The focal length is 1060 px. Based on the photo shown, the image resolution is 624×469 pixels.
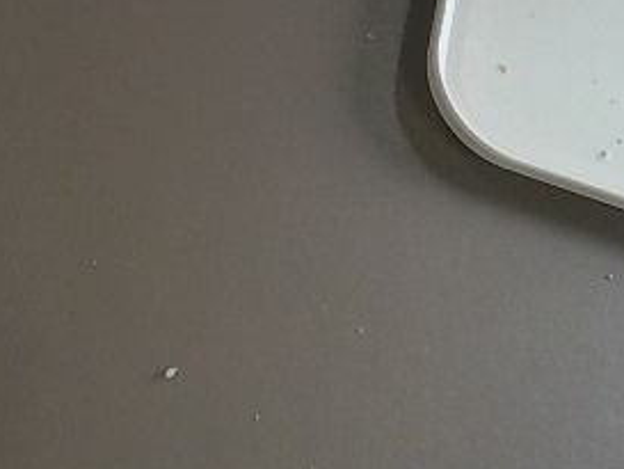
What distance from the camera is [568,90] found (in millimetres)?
378

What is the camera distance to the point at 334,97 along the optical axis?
348 millimetres

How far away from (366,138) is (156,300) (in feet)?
0.296

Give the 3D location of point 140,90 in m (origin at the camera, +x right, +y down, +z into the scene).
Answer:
(-0.053, -0.044, 0.325)

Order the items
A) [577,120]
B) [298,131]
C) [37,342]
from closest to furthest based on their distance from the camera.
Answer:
[37,342], [298,131], [577,120]

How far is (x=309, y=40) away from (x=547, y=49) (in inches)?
3.55

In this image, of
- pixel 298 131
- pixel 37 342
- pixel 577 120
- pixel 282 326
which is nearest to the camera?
pixel 37 342

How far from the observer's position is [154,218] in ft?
1.030

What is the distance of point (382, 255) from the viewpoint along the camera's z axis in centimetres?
33.6

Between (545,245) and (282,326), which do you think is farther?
(545,245)

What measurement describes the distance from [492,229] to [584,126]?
0.056m

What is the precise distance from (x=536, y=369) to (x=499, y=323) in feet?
0.060

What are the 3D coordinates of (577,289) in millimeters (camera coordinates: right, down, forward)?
(88, 18, 357)

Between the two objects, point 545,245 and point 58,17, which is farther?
point 545,245

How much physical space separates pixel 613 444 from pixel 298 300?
0.113 metres

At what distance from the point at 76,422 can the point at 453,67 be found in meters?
0.173

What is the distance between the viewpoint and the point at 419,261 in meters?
0.340

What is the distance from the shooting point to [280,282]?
321 millimetres

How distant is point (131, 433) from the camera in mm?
293

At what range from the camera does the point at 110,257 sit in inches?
12.04

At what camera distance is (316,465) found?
0.308 metres

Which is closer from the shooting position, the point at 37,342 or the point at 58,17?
the point at 37,342

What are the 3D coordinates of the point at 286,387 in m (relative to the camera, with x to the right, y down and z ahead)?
(-0.007, 0.045, 0.312)
